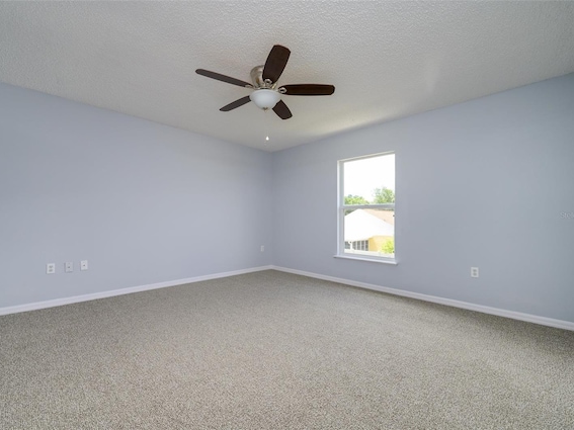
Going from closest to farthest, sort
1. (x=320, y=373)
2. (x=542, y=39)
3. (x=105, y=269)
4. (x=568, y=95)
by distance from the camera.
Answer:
1. (x=320, y=373)
2. (x=542, y=39)
3. (x=568, y=95)
4. (x=105, y=269)

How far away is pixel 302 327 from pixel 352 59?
2453 millimetres

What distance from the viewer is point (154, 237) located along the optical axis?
397cm

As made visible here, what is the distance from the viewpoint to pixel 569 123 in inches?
108

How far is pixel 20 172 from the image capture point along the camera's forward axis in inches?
114

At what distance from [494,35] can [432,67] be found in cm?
48

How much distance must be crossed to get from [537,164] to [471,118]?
0.81 metres

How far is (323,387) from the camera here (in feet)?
5.58

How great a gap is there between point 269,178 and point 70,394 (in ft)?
15.0

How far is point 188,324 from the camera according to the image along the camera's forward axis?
2.64 m

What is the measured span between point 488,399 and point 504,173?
237cm

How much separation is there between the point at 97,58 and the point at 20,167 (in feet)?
5.36

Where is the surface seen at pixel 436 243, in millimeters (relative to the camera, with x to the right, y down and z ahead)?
(1852, 353, 3537)

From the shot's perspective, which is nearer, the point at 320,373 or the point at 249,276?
the point at 320,373

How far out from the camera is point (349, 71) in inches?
102

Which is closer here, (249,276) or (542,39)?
(542,39)

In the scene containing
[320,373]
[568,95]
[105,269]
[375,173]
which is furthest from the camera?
[375,173]

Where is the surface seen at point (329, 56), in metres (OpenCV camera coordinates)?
(0.35, -1.33, 2.34)

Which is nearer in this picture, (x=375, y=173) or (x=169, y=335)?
(x=169, y=335)

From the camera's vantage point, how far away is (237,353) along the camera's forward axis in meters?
2.09

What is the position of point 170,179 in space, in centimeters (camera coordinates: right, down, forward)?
(-181, -55, 416)

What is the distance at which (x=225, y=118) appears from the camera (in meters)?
3.79

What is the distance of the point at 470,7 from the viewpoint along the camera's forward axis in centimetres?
187
